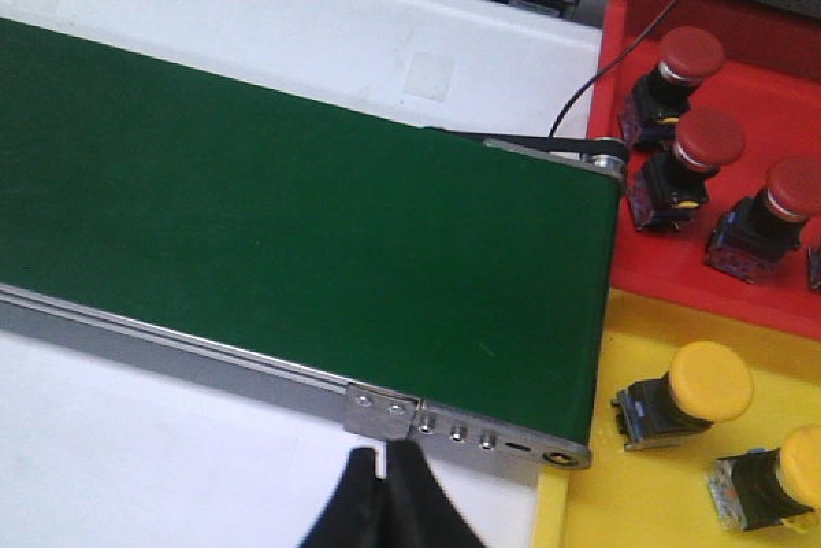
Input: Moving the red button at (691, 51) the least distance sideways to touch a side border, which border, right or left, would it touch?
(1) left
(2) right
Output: (2) right
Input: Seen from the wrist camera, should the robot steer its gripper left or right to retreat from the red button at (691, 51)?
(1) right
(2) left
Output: (2) left
